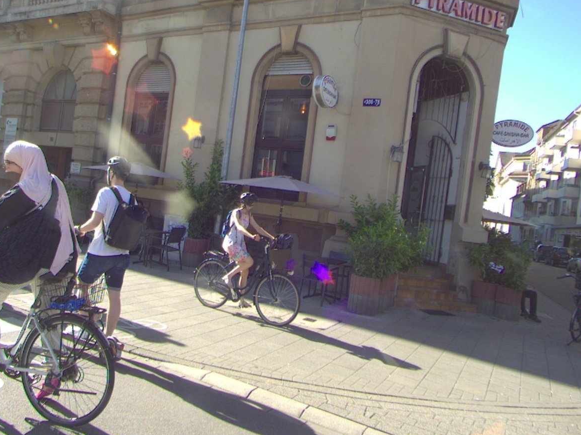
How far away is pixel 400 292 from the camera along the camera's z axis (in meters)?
10.1

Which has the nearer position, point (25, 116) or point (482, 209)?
point (482, 209)

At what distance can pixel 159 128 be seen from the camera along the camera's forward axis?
48.5 ft

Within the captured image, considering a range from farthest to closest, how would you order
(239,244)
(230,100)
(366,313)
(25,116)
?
(25,116) → (230,100) → (366,313) → (239,244)

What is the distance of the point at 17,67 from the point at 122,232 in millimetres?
13943

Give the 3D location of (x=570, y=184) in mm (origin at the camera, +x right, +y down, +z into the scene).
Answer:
(29157, -3405, 55357)

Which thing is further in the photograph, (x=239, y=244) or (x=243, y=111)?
(x=243, y=111)

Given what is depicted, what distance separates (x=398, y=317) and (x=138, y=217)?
18.1 ft

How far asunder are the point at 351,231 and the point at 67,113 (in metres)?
9.98

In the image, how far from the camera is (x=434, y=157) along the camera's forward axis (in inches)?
461

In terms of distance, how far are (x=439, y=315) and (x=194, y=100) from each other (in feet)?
24.3

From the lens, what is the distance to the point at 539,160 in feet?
251

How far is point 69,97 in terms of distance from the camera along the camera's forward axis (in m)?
14.8

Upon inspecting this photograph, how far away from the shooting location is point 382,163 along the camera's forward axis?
999 cm

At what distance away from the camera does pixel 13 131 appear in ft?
49.5

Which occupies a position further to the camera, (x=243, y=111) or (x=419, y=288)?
(x=243, y=111)

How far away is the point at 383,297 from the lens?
8.70 meters

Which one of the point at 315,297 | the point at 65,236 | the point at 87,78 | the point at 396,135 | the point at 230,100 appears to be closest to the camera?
the point at 65,236

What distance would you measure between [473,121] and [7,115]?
13.9 m

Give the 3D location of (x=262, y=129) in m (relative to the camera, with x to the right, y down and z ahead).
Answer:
(-0.68, -2.02, 11.75)

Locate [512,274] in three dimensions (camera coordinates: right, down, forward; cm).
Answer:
(430, 106, 1019)

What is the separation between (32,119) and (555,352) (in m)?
15.0

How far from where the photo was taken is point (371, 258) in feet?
28.1
